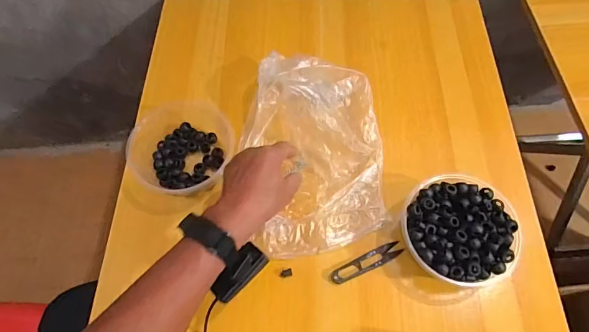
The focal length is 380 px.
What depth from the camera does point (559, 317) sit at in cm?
45.9

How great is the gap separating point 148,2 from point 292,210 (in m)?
0.524

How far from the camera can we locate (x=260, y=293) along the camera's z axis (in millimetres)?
491

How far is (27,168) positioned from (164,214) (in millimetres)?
891

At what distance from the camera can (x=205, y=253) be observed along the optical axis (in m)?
0.382

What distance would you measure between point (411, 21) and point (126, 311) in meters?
0.634

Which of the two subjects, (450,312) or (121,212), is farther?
(121,212)

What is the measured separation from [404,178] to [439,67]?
0.725ft

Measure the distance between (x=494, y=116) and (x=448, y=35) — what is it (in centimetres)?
17.8

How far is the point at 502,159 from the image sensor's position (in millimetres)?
558

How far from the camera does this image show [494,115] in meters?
0.593

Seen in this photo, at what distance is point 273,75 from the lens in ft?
1.882

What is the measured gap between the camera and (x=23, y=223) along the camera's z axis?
111.8 centimetres

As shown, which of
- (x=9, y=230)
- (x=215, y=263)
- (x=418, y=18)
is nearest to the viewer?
(x=215, y=263)

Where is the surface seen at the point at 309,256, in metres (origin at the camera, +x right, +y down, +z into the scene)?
(0.020, 0.122, 0.507)

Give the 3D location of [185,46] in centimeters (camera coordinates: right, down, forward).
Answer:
(-19.4, -21.2, 68.3)

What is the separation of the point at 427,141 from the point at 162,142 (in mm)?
405

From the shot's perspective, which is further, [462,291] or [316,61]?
[316,61]

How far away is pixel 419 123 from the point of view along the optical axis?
0.595 meters

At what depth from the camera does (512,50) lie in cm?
108.2

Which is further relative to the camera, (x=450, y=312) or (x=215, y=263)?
(x=450, y=312)

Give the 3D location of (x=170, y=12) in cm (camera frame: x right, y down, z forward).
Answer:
(-23.4, -29.0, 72.6)

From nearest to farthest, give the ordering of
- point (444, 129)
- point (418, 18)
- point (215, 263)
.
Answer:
1. point (215, 263)
2. point (444, 129)
3. point (418, 18)
